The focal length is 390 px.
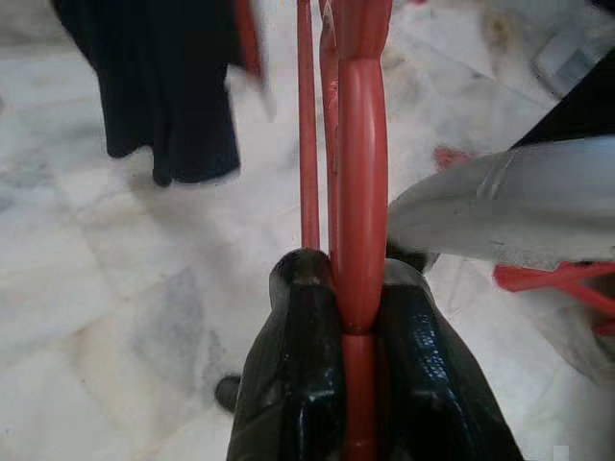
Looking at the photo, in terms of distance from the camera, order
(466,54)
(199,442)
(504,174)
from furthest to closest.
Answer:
(466,54)
(199,442)
(504,174)

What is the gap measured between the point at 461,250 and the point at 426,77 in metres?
0.795

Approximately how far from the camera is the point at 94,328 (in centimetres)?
70.1

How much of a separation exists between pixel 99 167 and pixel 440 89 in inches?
33.27

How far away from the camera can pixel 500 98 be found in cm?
106.4

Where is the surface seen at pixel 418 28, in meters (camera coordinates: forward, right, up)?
(1.055, 0.301, 0.565)

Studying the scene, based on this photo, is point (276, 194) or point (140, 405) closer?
point (140, 405)

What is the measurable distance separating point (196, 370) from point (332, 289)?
71.3cm

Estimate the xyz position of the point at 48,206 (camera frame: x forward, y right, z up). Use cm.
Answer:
(74.8, -50.3, 5.5)

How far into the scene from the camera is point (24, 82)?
2.670 ft

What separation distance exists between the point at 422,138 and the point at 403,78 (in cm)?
17.4

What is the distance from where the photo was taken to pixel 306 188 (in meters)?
0.135

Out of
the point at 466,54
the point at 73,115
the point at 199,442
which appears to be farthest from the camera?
the point at 466,54

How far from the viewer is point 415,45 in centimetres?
103.8

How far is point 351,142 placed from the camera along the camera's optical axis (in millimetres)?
69

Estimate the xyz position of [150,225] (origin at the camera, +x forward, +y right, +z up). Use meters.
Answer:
(0.776, -0.316, 0.018)

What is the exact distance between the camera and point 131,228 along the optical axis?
0.766 metres

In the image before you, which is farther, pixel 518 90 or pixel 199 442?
pixel 518 90

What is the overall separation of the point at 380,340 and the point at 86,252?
794 mm

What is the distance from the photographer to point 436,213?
0.364 m

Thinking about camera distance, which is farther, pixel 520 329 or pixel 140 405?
pixel 520 329

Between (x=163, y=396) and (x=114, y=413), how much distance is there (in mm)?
83

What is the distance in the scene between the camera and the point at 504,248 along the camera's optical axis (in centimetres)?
32.7
